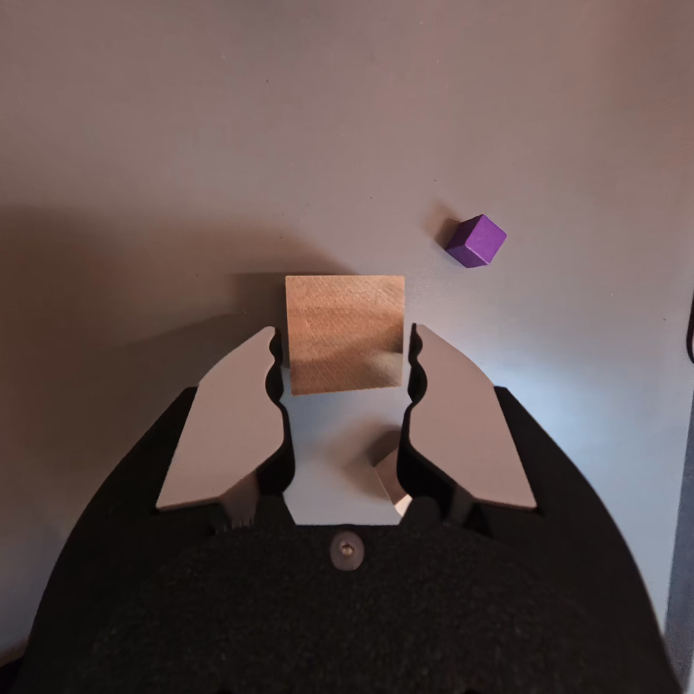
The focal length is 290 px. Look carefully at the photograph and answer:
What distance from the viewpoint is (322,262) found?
6.59 inches

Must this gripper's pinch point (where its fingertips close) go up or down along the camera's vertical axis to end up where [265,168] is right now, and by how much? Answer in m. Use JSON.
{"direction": "up", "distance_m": 0.086}

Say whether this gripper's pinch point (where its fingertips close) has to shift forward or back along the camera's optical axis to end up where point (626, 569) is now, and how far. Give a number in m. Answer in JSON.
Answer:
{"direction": "back", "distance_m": 0.093}

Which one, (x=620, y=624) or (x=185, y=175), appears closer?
(x=620, y=624)

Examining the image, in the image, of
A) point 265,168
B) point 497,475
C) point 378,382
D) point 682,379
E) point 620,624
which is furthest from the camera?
point 682,379

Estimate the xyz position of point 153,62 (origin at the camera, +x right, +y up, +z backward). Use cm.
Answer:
(-9.1, 13.4, -13.7)

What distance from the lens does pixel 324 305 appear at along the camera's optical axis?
12.0 cm

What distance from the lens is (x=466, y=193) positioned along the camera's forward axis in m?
0.18

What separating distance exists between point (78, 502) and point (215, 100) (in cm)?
22.5

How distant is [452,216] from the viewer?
0.584ft

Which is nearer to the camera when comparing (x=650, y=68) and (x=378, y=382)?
(x=378, y=382)

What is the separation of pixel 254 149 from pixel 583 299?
0.23m

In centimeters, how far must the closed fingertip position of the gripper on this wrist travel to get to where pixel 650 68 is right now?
26.4

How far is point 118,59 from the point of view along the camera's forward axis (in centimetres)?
13.4

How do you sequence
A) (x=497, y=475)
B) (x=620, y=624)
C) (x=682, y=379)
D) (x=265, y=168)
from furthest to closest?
1. (x=682, y=379)
2. (x=265, y=168)
3. (x=497, y=475)
4. (x=620, y=624)

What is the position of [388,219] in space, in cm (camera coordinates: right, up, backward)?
(2.4, 7.5, -17.1)

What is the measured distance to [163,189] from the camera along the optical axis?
0.15m

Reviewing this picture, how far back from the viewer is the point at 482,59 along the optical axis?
167 millimetres

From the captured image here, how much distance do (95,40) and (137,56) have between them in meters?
0.02

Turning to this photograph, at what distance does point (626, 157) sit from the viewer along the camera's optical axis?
195 mm

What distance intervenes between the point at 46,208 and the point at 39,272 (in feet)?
0.10

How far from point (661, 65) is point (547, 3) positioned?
92 millimetres

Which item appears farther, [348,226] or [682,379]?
[682,379]

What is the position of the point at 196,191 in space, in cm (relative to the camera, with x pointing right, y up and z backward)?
(-7.7, 8.0, -14.9)

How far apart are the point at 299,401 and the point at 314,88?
170mm

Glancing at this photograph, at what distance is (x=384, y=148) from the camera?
164 millimetres

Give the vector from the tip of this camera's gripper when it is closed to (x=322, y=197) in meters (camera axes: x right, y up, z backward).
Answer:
(-0.013, 0.074, -0.017)
